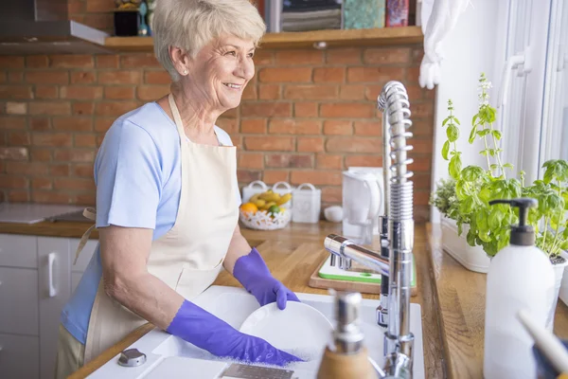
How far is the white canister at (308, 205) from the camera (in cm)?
232.0
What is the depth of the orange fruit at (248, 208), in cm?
214.1
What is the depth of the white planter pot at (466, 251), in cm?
132.0
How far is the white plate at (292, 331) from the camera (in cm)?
108.3
